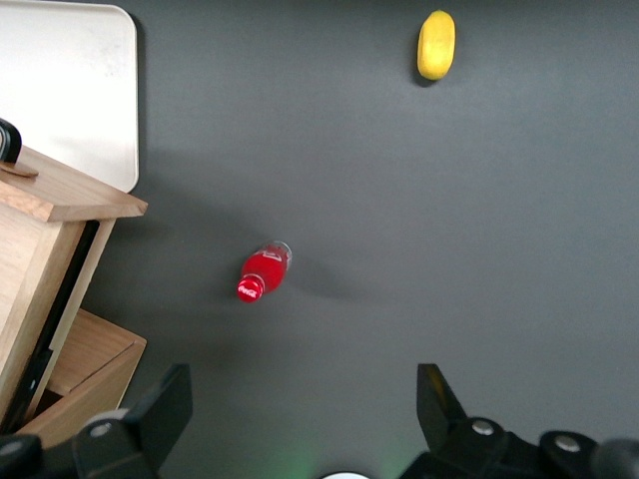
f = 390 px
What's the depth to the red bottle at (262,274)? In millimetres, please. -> 453 millimeters
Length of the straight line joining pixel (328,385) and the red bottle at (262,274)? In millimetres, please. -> 281 millimeters
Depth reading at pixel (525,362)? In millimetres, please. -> 626 millimeters
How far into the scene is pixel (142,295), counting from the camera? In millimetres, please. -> 616 millimeters
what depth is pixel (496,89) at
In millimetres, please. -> 558 millimeters
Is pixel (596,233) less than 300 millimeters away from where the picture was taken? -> no
